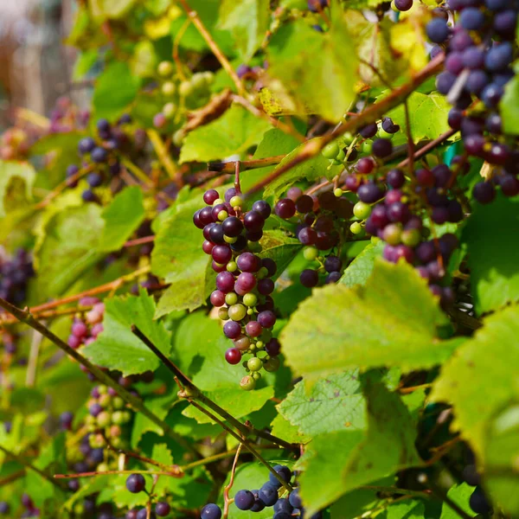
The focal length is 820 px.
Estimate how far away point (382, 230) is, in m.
0.492
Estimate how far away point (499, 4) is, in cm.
45.8
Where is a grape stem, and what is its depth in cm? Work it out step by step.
Location: (356, 122)
Opposite edges: (246, 195), (445, 58)
Size in pixels = sqrt((445 - 246)^2 + (195 - 58)^2) = 242 px
Real size: about 14.2 cm
Depth = focal length * real size / size in pixels = 820 * 14.2 / 242 = 48.1 cm
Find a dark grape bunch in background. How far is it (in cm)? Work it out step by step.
Location: (241, 279)
Opposite edges: (226, 191), (255, 385)
Size in pixels = sqrt((255 - 226)^2 + (385 - 191)^2) = 196 px
Real size: about 14.8 cm
Depth = focal length * real size / size in pixels = 820 * 14.8 / 196 = 61.9 cm
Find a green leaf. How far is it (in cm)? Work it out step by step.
Location: (368, 325)
Opposite edges: (281, 341), (440, 311)
Size in pixels = sqrt((440 - 281)^2 + (341 - 311)^2) = 162 px
Real size: about 9.4 cm
Depth = focal length * real size / size in pixels = 820 * 9.4 / 162 = 47.6 cm
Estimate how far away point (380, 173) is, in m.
0.524
